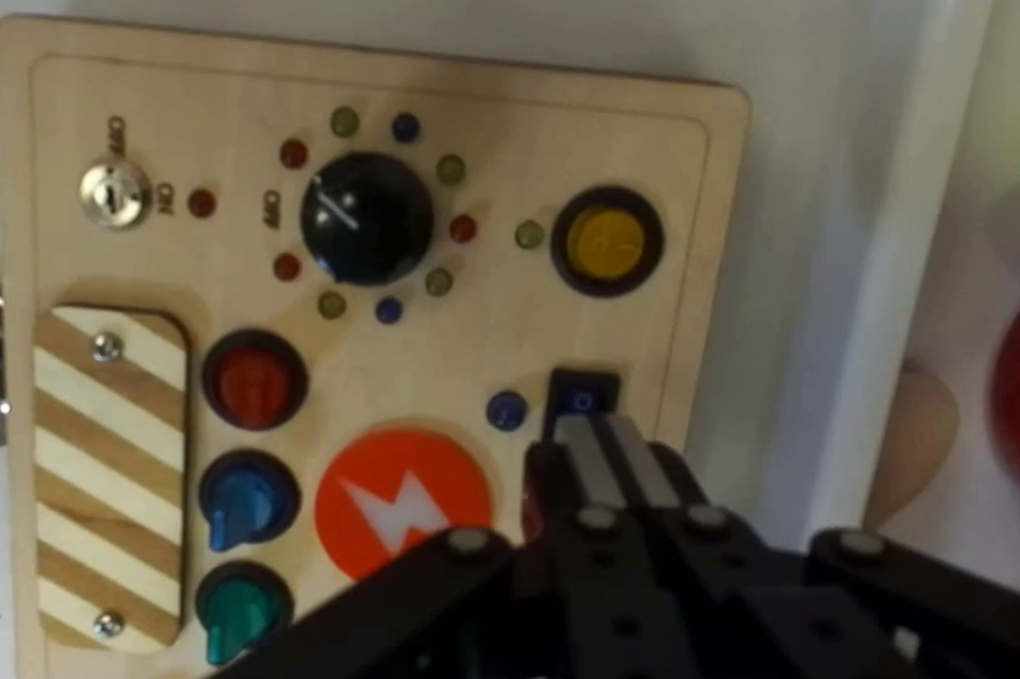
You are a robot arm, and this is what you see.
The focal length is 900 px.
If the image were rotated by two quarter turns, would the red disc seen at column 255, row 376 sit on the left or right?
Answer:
Right
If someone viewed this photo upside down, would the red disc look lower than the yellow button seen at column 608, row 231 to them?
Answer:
No
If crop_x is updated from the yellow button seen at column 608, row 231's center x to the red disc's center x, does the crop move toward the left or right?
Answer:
Left
